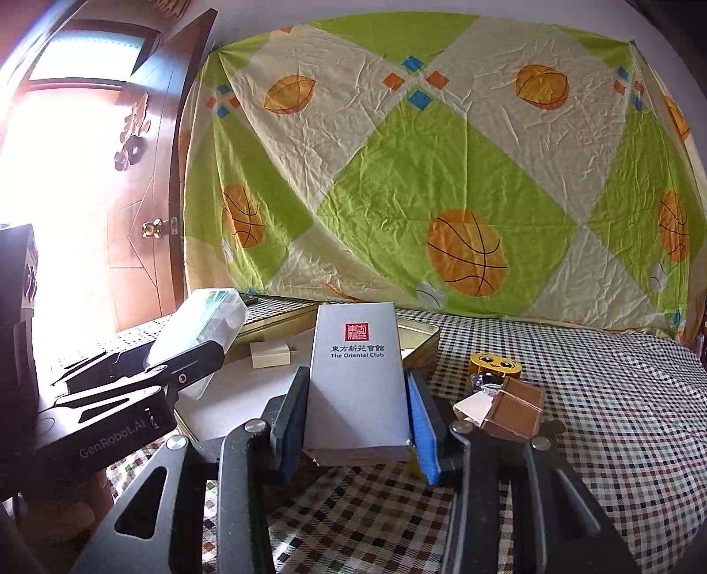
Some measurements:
Q1. How much is the width of the white carton @ (x=357, y=423), in inches?
A1. 1.5

Q2. Ranking the small white block @ (x=268, y=353) and the white carton @ (x=357, y=423) by distance from the camera, which comes out farther?
A2. small white block

